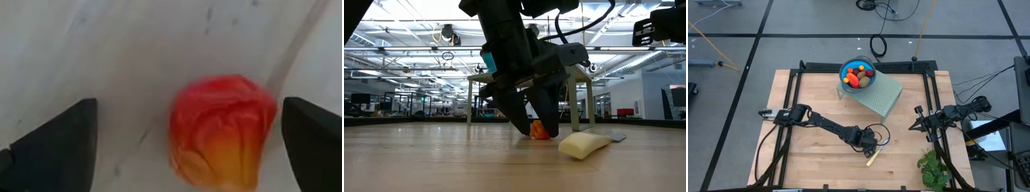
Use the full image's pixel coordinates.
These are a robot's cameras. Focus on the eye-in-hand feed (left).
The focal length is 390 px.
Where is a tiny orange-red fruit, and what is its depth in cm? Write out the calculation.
Location: (222, 132)
Endpoints: (170, 119), (263, 144)
Size in pixels = sqrt((263 - 170)^2 + (144 - 119)^2) = 96 px
Actual size: about 2.3 cm
Depth = focal length * actual size / size in pixels = 390 * 2.3 / 96 = 9.3 cm
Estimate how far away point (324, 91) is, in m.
0.115
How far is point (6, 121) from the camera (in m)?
0.108
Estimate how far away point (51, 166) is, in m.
0.070
